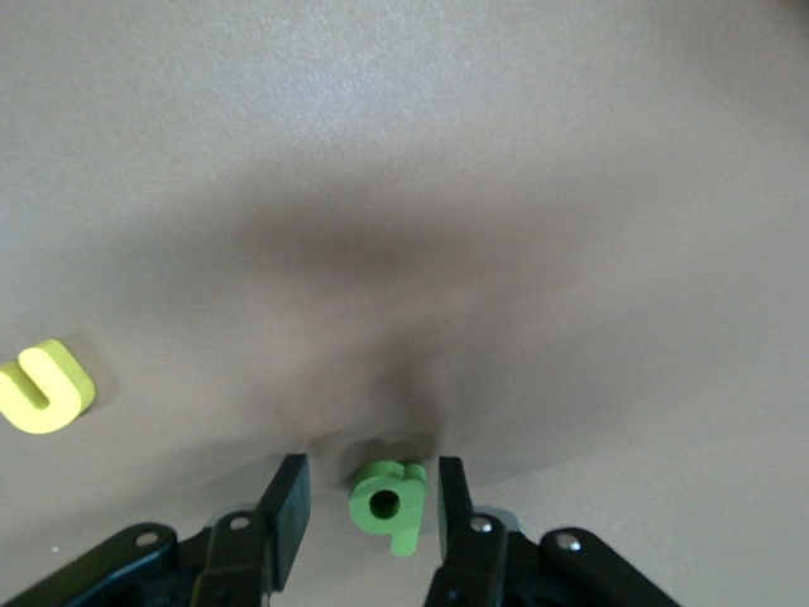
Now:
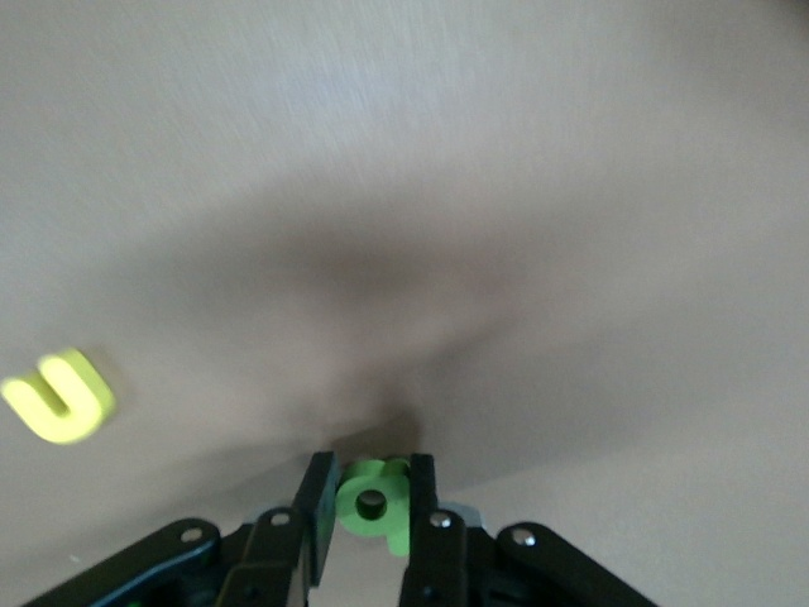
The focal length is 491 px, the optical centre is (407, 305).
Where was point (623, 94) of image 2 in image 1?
[621, 86]
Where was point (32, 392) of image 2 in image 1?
[8, 382]
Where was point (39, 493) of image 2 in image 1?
[17, 485]
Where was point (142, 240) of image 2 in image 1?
[124, 227]
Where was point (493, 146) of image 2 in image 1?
[488, 136]
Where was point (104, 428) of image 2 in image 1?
[84, 418]
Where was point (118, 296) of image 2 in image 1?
[99, 284]
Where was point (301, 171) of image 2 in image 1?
[290, 158]
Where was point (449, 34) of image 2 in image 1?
[445, 20]
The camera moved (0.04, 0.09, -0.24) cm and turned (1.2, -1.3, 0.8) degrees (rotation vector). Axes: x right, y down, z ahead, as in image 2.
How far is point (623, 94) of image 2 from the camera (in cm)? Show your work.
In image 1: (621, 86)
Lens distortion: small
Without the rotation = (621, 86) rotated by (-1.2, 1.3, -0.8) degrees = (629, 93)
Parallax in x = 629 - 623 = 6 px, too small to triangulate
Depth: about 13.2 cm
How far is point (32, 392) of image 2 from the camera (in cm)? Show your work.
In image 1: (8, 382)
Lens distortion: small
Without the rotation = (8, 382) rotated by (-1.2, 1.3, -0.8) degrees = (26, 397)
Parallax in x = 26 - 32 = -6 px, too small to triangulate
Depth: about 14.4 cm
